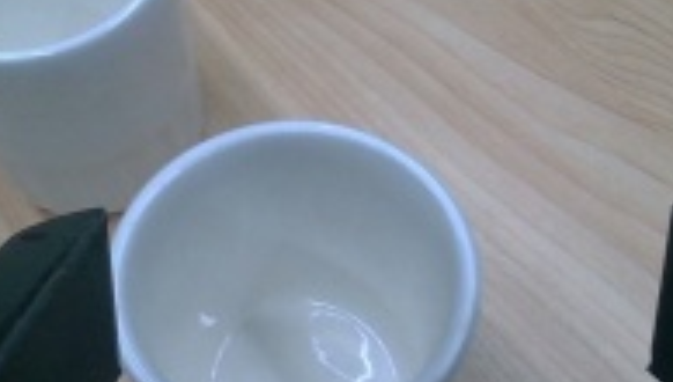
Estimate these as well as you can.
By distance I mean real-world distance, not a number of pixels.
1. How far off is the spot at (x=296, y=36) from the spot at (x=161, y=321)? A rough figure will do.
127 mm
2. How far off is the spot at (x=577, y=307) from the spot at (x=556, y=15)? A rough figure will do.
109 mm
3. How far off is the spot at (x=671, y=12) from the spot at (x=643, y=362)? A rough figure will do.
132 mm
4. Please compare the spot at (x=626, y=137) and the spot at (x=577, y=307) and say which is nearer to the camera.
The spot at (x=577, y=307)
